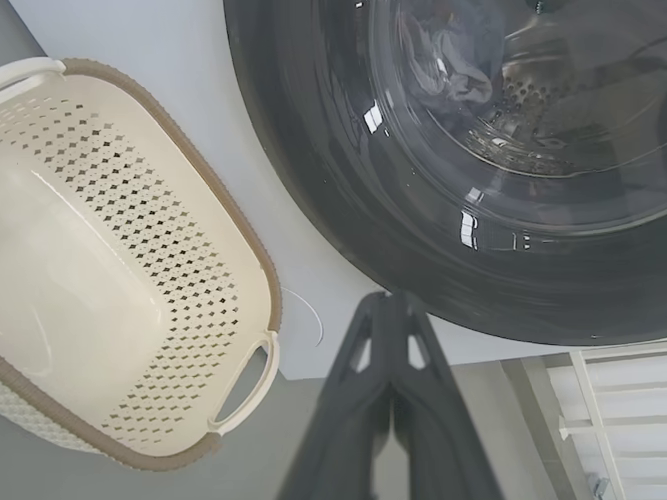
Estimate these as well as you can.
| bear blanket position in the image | not visible |
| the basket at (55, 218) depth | 49.5 centimeters |
